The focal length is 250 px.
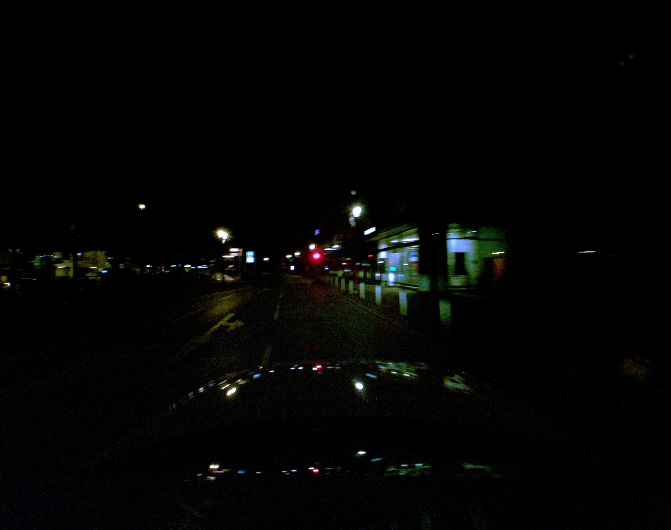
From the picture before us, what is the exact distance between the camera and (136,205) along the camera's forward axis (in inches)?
551

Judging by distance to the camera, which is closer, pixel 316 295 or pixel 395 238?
pixel 316 295

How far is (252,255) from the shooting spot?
110ft

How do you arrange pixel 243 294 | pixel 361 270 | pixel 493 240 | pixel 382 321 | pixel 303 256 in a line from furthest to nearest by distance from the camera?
pixel 303 256 → pixel 361 270 → pixel 243 294 → pixel 493 240 → pixel 382 321

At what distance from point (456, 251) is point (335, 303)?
8399 mm

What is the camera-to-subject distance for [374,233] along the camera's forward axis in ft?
52.4

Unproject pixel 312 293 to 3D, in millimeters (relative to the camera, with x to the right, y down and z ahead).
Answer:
(-1593, 1723, 14580)

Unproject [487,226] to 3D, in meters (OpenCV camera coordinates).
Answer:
(7.79, -1.93, 13.31)

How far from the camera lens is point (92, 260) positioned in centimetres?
4569

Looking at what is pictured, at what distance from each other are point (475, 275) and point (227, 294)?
14.5 meters

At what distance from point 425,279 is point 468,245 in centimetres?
315

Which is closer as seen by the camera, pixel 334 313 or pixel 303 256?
pixel 334 313

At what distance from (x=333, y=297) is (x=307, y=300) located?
4.84 feet

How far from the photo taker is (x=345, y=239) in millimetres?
24347

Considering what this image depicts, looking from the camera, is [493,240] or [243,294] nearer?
[493,240]

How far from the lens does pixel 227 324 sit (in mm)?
7073

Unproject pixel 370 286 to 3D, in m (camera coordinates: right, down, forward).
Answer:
(2.10, 1.58, 17.51)

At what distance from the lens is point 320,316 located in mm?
7723

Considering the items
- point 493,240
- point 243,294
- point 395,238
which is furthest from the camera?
point 395,238

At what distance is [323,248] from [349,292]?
24247mm

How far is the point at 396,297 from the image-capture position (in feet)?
36.5

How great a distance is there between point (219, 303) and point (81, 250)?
6.23m

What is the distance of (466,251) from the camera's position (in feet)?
45.1
